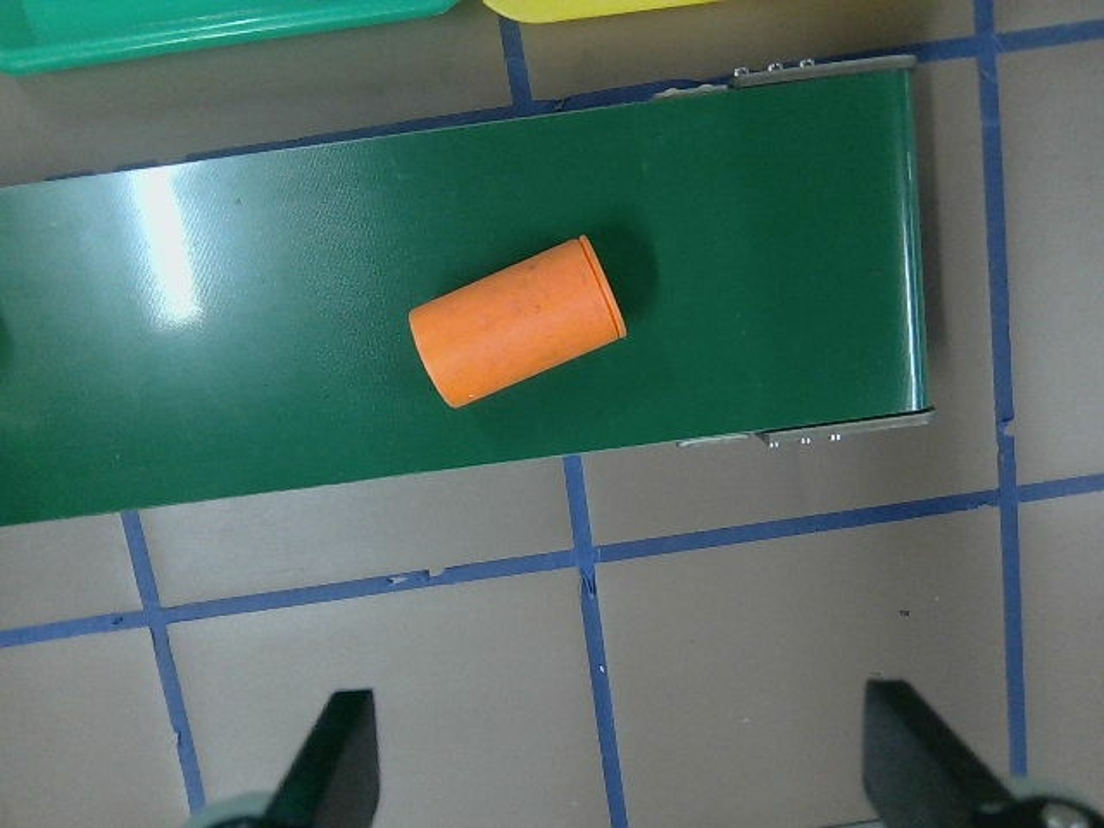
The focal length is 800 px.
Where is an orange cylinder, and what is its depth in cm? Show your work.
Location: (542, 311)
Endpoints: (423, 363), (608, 283)
Apparent size = sqrt((608 - 423)**2 + (363 - 283)**2) = 202 px
Real size ~ 8.3 cm
Distance from the camera = focal length * real size / apparent size = 800 * 8.3 / 202 = 32.9 cm
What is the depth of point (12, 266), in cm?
35.3
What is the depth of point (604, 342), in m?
0.342
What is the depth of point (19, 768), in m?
0.469
